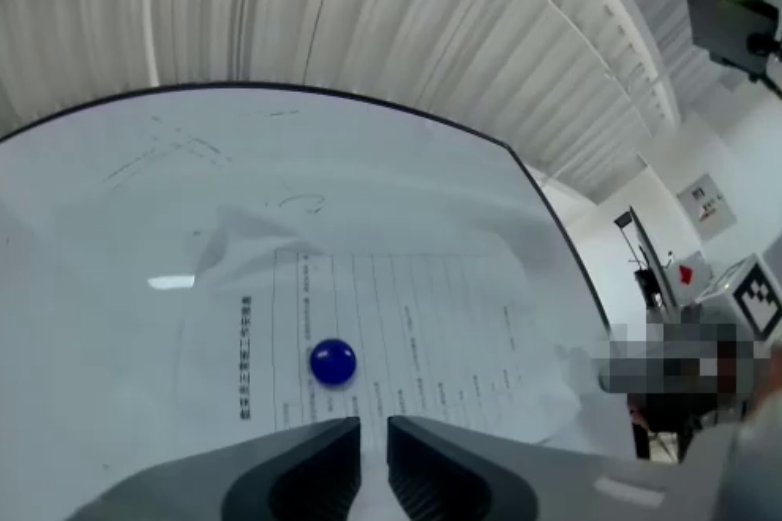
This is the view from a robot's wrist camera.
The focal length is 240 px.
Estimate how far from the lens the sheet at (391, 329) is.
7.0 inches or so.
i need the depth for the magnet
6.0 inches.
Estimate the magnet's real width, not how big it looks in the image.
About 1.3 inches, judging by the image.
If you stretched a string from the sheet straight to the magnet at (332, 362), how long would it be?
Roughly 2.1 inches.
